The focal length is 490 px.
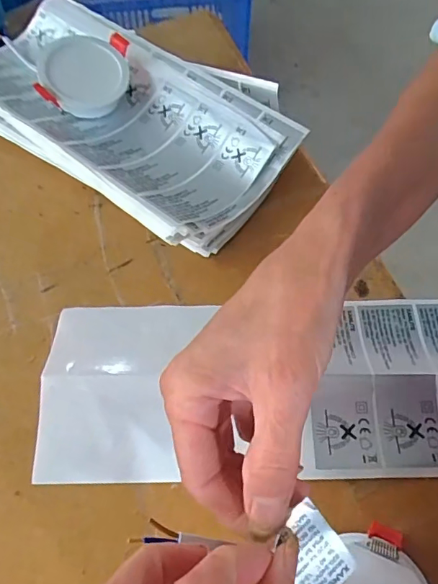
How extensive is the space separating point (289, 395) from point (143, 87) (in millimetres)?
356

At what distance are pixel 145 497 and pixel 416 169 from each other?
0.23 metres

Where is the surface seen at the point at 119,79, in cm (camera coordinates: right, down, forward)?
(-8.6, -18.3, 43.3)

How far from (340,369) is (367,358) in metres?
0.02

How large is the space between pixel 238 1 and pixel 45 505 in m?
1.58

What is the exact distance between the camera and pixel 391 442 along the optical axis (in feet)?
0.97

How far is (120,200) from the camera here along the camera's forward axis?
37.2cm

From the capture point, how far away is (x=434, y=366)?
0.32 m

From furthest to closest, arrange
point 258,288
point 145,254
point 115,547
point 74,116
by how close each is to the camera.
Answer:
point 74,116
point 145,254
point 115,547
point 258,288

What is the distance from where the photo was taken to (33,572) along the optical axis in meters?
0.26

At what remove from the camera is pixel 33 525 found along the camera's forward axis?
0.909 ft

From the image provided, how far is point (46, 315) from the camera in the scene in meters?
0.35

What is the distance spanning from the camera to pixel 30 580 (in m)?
0.26

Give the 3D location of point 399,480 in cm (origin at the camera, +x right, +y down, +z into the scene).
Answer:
(10.8, 11.3, 28.5)

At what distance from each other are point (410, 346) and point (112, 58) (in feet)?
1.12

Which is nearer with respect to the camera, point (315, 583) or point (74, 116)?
point (315, 583)

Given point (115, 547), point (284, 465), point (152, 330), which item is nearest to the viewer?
point (284, 465)

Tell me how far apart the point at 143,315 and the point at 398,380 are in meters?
0.18

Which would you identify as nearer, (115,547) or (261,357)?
(261,357)

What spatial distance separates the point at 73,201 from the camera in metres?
0.42

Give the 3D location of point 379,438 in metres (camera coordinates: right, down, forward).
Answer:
(0.100, 0.091, 0.298)

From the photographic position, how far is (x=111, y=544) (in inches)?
10.70

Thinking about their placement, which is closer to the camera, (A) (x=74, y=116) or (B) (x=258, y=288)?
(B) (x=258, y=288)
